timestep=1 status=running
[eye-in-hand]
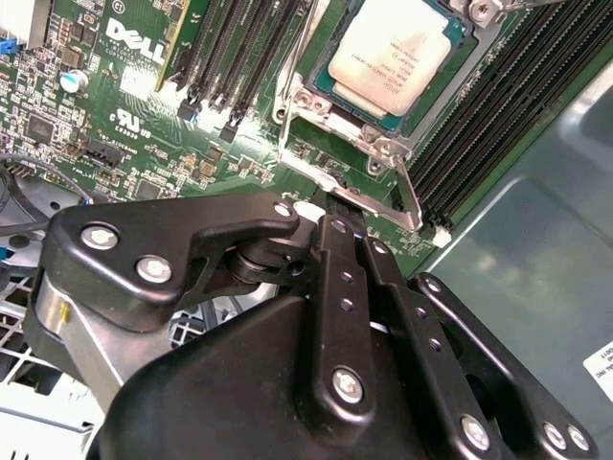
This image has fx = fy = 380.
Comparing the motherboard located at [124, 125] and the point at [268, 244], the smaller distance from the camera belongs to the point at [268, 244].
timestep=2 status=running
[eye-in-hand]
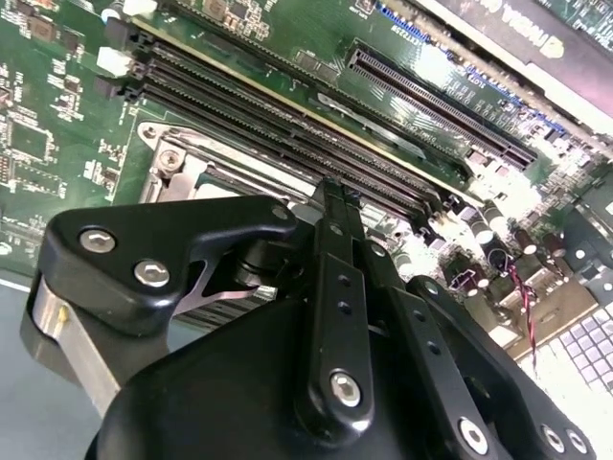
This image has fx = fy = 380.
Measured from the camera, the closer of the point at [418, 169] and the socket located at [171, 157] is the point at [418, 169].
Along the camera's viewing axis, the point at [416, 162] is 5.5 in out.
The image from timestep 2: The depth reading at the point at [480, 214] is 7.3 in.
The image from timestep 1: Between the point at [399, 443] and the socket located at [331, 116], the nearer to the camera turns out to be the point at [399, 443].
